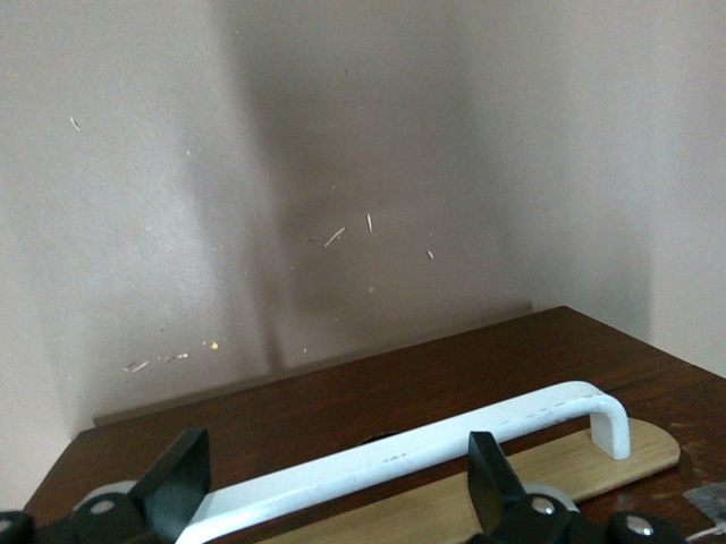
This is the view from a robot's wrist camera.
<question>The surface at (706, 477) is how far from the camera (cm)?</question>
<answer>Maybe 16.1 cm.</answer>
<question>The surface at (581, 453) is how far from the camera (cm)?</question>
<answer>Maybe 17.5 cm.</answer>
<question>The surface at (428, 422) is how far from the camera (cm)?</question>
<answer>Maybe 21.8 cm.</answer>
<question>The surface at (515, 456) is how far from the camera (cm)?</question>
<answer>Maybe 18.1 cm.</answer>
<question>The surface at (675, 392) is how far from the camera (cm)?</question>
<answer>Maybe 20.9 cm.</answer>
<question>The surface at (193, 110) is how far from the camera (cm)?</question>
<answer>Maybe 23.9 cm.</answer>
